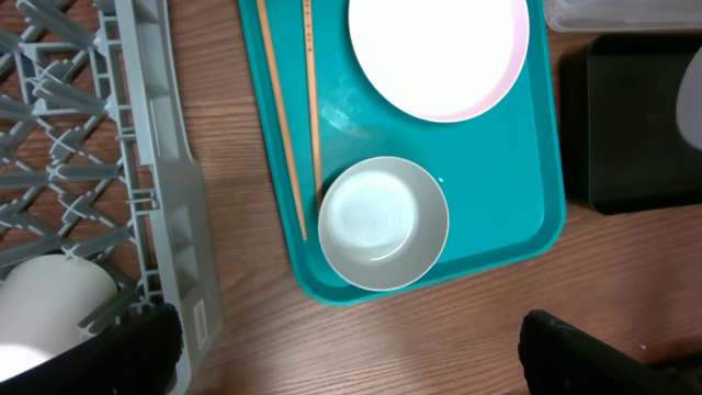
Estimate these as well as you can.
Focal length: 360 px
Work out how the tool tip must move in its own frame to touch the dish rack at (37, 110). Measure in centimeters. Left by 25 cm, up by 1 cm, forward by 21 cm
Work out how the tool tip must move in its own frame to touch the white bowl at (440, 48). Measure in centimeters. Right by 9 cm, up by 5 cm, forward by 32 cm
From the wrist camera view, is the small cup at (384, 214) on the gripper's left side? No
Is the small cup at (384, 214) beyond where the jaws end up after a 30 cm advance along their pointing direction? No
